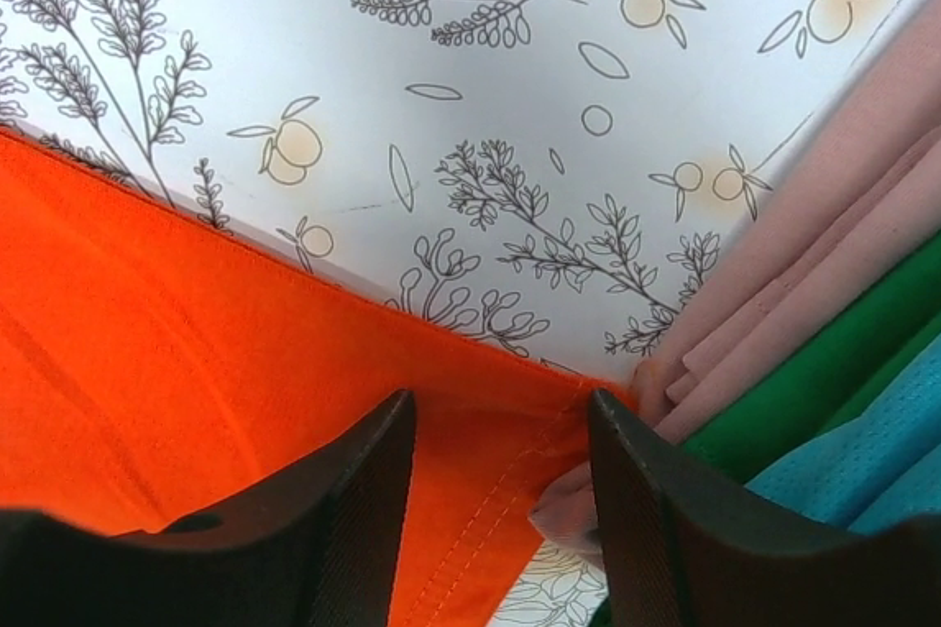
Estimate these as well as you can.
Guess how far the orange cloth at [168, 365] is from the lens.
0.147 metres.
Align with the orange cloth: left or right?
Left.
